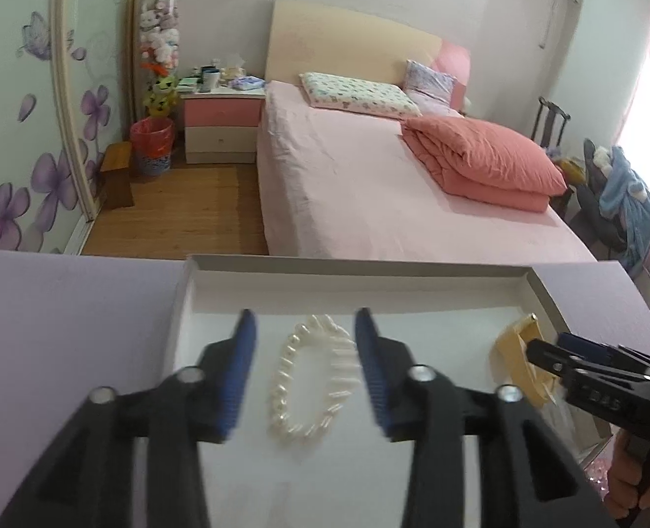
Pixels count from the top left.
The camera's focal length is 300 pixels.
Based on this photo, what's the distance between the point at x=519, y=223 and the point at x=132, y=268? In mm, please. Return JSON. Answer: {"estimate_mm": 1289}
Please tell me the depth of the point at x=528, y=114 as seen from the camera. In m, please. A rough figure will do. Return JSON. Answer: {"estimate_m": 2.20}
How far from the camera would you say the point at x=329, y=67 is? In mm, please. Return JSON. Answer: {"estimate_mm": 1610}
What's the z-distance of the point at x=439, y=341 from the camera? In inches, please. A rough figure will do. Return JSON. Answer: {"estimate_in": 9}
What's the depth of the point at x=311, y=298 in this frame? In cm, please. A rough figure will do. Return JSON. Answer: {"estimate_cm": 22}
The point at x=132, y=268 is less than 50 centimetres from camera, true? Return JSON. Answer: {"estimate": true}
